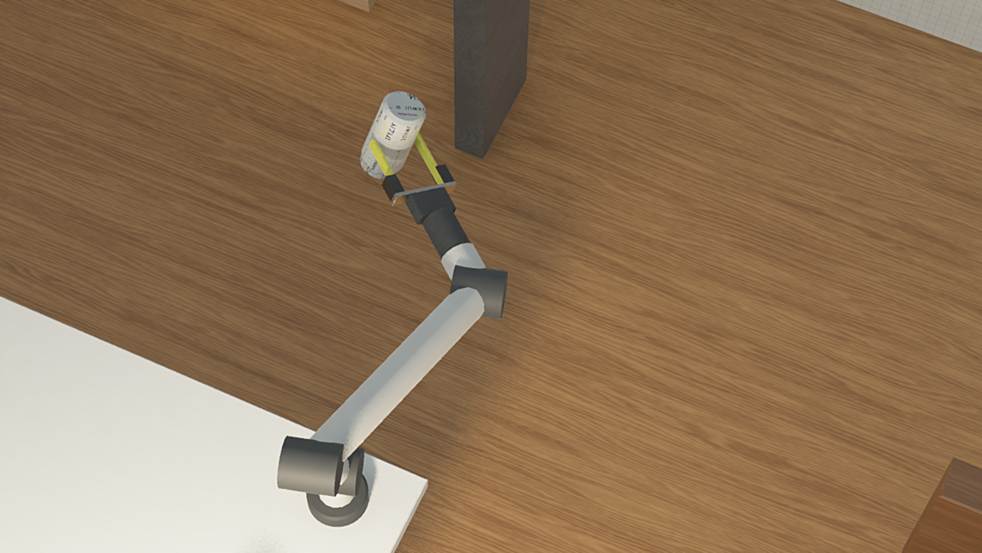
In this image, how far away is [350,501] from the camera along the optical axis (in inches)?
114.79

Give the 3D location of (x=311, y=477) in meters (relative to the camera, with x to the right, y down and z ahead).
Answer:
(-0.240, 0.268, 2.583)

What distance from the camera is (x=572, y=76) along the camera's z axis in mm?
4105

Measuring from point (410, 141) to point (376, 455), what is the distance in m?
0.899

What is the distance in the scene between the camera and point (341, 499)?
288.8 centimetres

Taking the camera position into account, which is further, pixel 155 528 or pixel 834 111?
pixel 834 111

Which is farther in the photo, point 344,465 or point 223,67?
point 223,67

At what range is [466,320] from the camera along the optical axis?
281.4 cm

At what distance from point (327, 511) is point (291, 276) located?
40.62 inches

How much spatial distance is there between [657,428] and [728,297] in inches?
12.77

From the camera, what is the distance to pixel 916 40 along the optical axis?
416.1cm

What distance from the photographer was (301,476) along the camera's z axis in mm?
2584

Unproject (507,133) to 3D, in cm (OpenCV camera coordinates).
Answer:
(3.4, -29.8, 403.5)

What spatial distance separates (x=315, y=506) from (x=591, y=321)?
1.056 m

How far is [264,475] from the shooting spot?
2.972 meters

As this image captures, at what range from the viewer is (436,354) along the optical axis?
9.071 feet

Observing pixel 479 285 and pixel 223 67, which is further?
pixel 223 67

